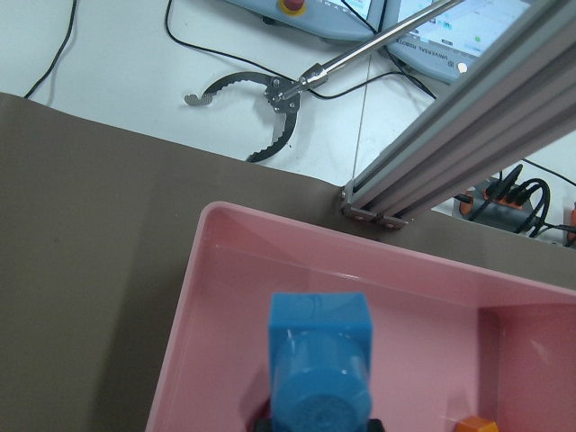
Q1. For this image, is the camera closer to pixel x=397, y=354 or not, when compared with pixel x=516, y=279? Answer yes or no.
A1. No

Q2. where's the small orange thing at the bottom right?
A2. It's inside the pink bin.

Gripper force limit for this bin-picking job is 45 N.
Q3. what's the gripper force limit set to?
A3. The gripper force limit is 45 N.

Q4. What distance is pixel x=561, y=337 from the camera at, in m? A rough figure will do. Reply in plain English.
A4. Measured from the camera, pixel x=561, y=337 is 0.36 m away.

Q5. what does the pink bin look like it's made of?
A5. Plastic

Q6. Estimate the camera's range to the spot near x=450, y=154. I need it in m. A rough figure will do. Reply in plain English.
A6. The z-distance from the camera to the spot near x=450, y=154 is 0.27 m.

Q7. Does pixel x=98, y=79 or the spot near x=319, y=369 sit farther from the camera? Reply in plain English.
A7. Checking pixel x=98, y=79 against the spot near x=319, y=369, the farther from the camera turns out to be pixel x=98, y=79.

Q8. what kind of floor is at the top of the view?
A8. Pale, smooth floor with a visible seam

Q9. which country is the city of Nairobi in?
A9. Kenya

